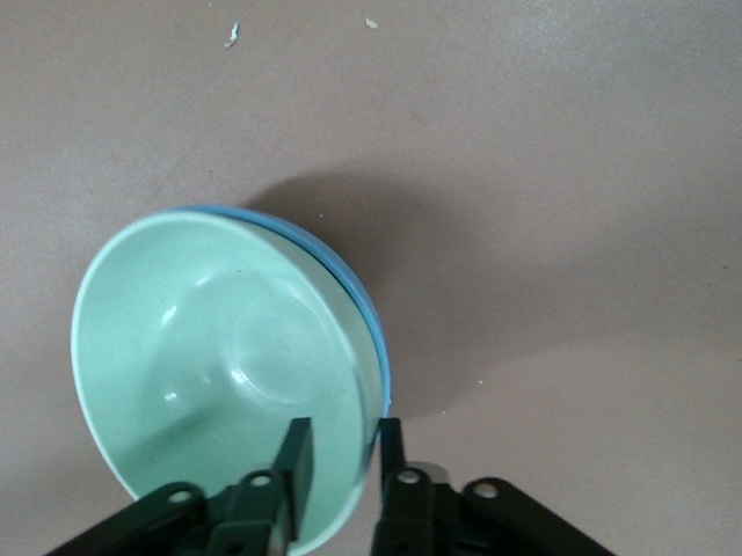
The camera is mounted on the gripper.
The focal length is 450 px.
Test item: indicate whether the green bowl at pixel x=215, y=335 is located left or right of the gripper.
Left.
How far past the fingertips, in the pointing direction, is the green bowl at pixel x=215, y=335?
5.3 cm.
